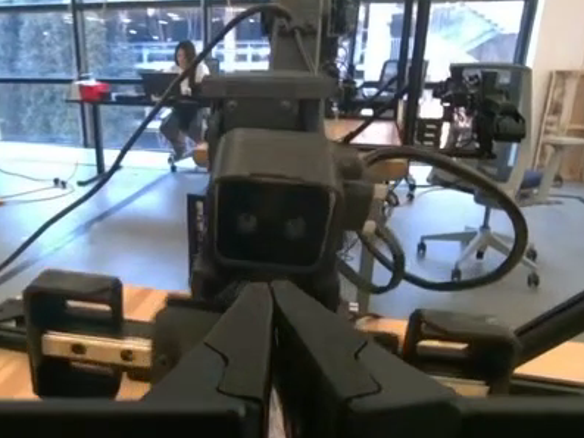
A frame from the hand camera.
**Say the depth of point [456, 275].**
It's roughly 107.2 in from the lens.

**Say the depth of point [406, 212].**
It's roughly 146.6 in from the lens.

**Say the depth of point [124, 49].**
It's roughly 173.6 in from the lens.

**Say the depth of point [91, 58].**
It's roughly 175.8 in from the lens.

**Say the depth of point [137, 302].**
It's roughly 25.2 in from the lens.

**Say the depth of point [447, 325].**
It's roughly 7.2 in from the lens.

